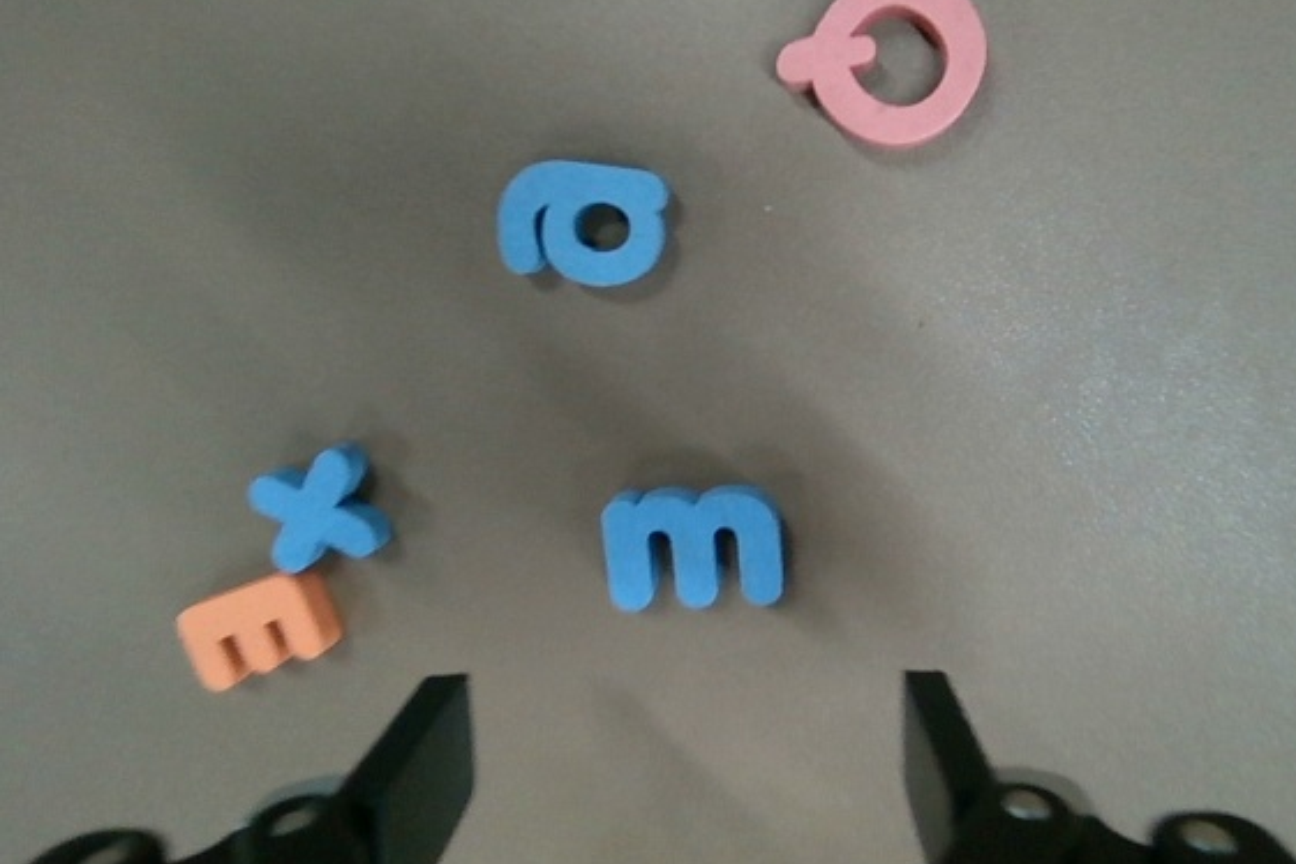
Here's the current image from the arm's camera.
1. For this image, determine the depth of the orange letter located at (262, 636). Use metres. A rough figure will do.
Approximately 0.19 metres.
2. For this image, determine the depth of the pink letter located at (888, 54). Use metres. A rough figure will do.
Approximately 0.17 metres.
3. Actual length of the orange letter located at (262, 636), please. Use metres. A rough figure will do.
around 0.03 metres
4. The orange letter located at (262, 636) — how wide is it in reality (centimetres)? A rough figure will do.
Something like 2 centimetres.
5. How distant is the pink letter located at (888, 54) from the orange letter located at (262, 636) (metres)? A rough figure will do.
Somewhere around 0.18 metres.
